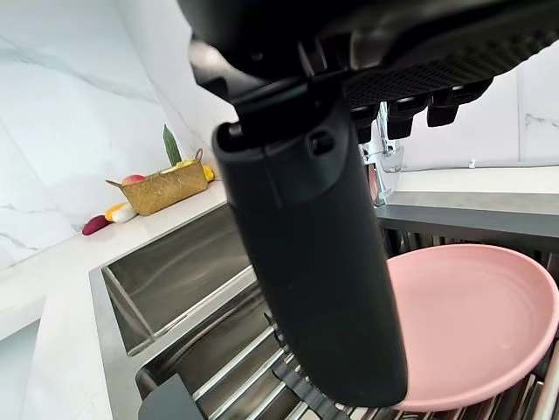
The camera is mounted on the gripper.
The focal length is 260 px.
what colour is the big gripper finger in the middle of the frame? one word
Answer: Black
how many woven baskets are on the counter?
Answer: There is one woven basket.
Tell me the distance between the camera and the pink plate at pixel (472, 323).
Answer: ~24.6 centimeters.
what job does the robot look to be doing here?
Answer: handling dishes at the sink
